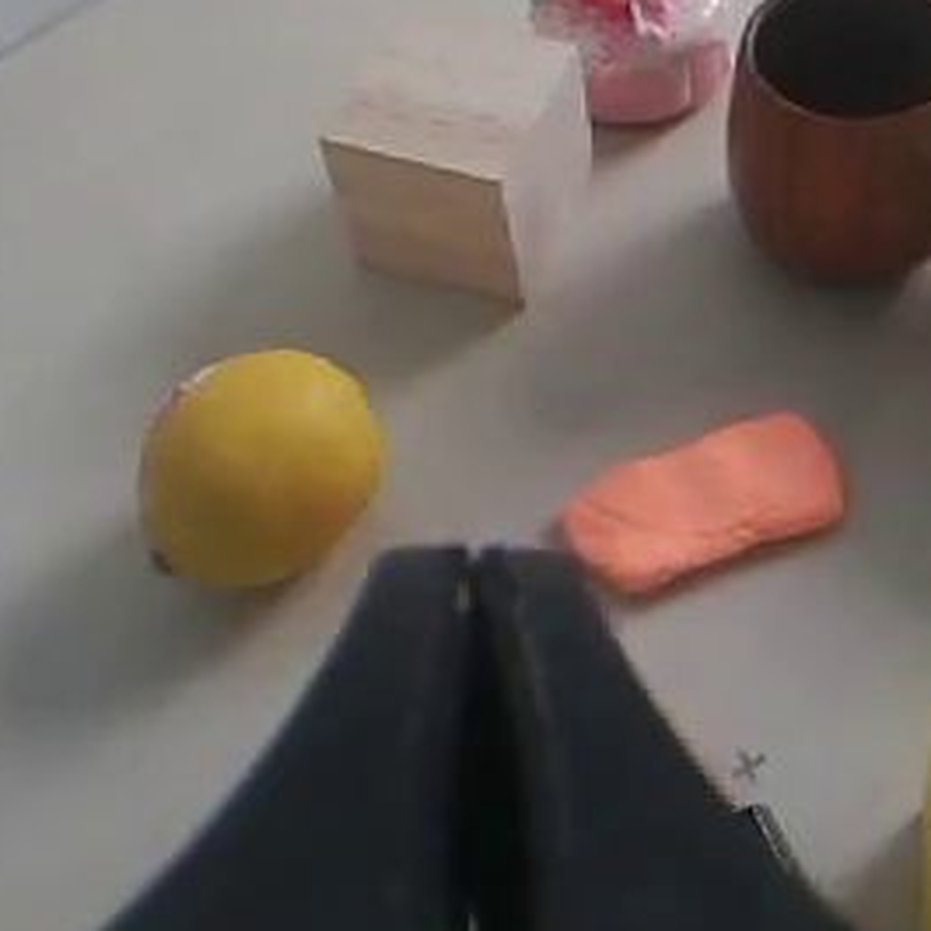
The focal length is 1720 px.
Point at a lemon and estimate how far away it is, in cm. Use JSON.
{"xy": [264, 453], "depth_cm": 44.9}
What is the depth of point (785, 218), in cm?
49.6
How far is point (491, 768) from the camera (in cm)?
9.7
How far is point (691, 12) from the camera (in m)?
0.563
